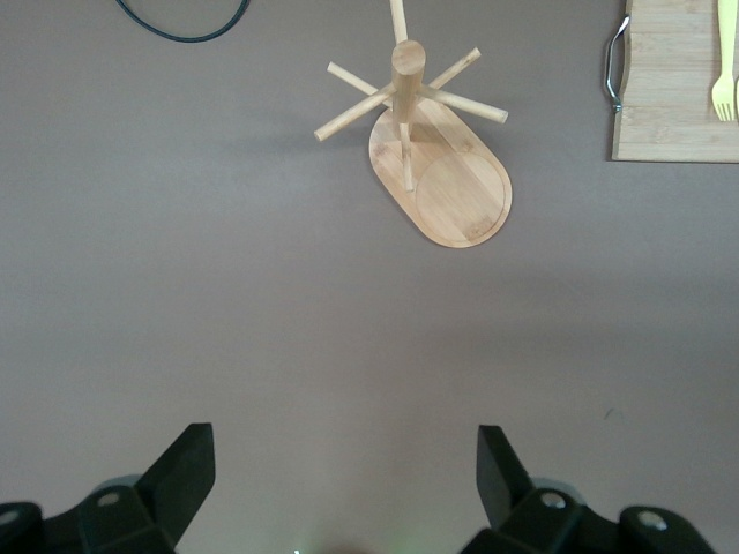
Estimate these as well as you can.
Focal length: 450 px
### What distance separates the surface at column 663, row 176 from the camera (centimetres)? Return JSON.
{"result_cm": 59.7}

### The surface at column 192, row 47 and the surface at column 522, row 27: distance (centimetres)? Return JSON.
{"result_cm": 43.8}

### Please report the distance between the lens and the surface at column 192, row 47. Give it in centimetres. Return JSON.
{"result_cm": 59.6}

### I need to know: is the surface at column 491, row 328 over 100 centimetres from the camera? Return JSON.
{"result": false}

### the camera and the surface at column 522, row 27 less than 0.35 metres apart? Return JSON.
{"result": false}

